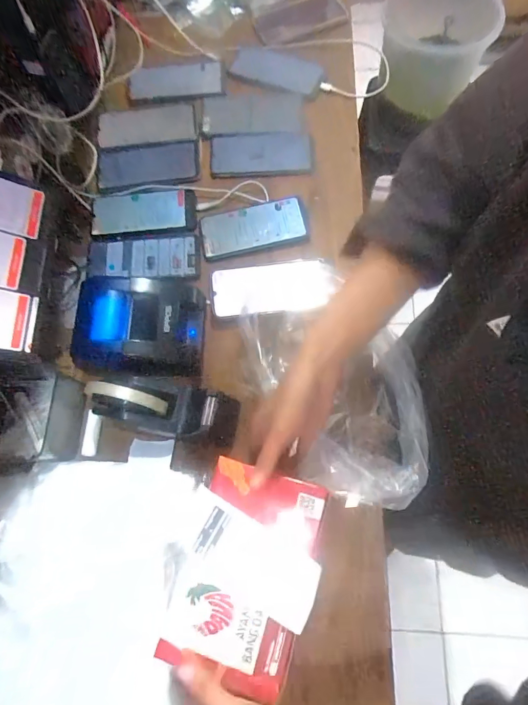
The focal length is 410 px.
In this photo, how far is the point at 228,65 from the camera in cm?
71.1

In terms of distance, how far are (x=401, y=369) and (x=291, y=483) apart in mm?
163

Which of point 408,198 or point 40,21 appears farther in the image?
point 40,21

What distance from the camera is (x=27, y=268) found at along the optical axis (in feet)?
1.814

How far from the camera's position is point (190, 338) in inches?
20.97

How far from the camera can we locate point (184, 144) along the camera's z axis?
700mm

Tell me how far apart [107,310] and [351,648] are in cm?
47.8

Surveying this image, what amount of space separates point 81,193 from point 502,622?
142.5cm

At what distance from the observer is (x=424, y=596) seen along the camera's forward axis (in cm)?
116.7

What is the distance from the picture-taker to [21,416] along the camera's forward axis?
52.5 cm

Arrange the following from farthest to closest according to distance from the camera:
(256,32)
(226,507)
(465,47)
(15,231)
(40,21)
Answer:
(465,47) → (256,32) → (40,21) → (15,231) → (226,507)

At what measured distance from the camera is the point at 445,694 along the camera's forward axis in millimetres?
1010

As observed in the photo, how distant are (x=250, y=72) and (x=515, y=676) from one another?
1.482 meters

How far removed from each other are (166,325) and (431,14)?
1058 millimetres

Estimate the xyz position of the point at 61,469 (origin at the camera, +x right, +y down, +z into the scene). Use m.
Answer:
(-0.246, 0.141, 0.499)

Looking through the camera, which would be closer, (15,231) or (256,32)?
(15,231)

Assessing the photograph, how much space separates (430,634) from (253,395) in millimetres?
1053

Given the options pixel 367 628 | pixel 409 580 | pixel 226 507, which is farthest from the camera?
pixel 409 580

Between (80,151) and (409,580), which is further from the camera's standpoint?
(409,580)

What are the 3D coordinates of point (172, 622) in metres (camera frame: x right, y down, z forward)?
(-0.079, 0.234, 0.356)

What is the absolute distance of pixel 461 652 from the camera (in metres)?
1.078

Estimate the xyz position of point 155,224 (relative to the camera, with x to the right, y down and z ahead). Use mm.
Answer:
(-166, -195, 629)

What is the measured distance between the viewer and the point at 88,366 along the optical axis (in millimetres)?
517
